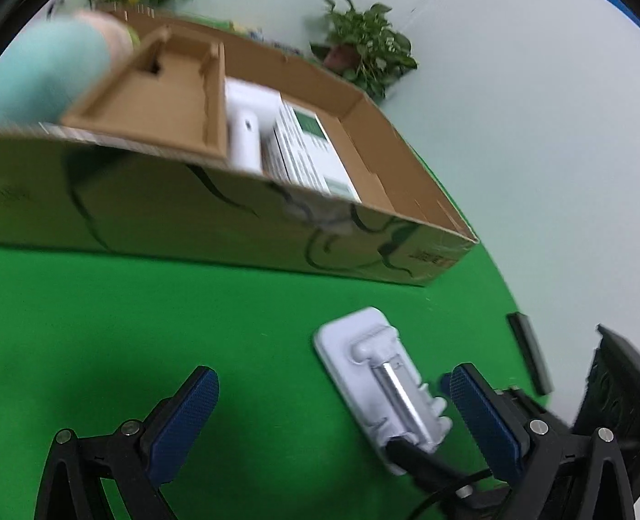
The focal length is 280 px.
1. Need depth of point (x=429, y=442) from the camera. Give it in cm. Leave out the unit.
12.8
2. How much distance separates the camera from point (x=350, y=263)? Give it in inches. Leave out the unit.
8.3
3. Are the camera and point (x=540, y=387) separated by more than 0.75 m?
No.
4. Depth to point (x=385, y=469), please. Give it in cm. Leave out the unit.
13.7
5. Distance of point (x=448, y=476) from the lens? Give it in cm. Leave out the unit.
8.6
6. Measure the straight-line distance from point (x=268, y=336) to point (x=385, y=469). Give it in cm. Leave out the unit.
11.3
